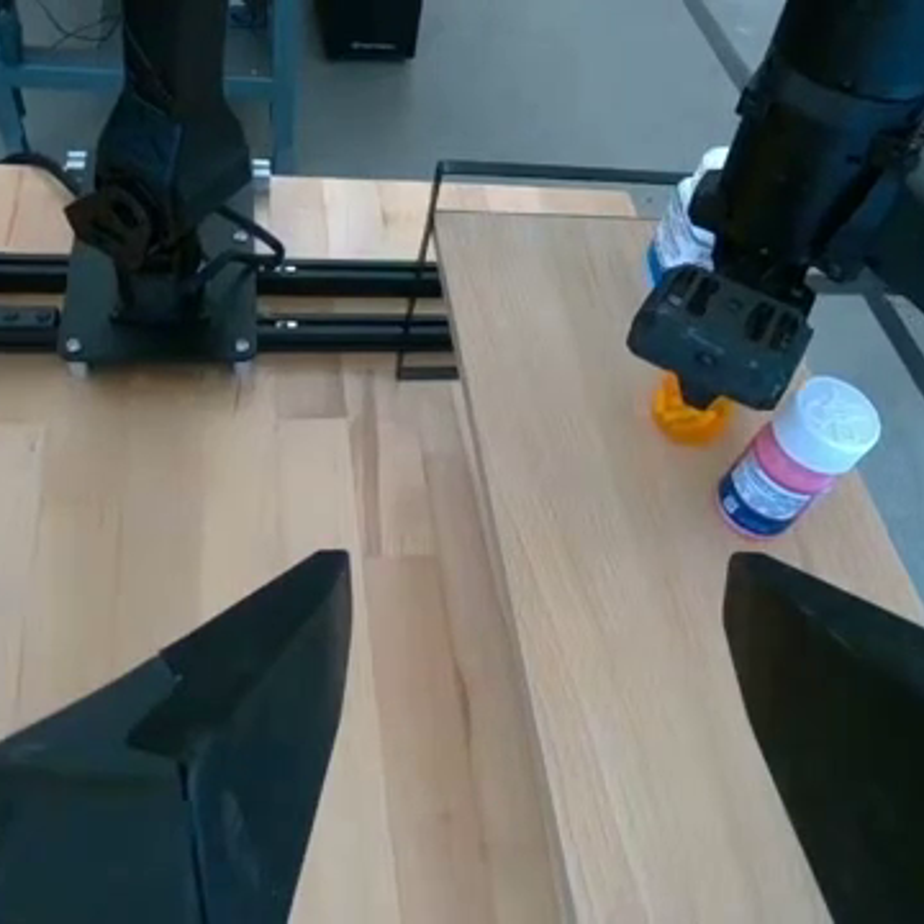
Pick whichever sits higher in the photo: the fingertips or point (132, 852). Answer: the fingertips
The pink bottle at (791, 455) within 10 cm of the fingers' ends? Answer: no
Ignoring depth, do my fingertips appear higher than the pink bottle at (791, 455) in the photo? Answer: no
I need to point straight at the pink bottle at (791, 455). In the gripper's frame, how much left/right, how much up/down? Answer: right by 13.0 cm / down by 6.5 cm
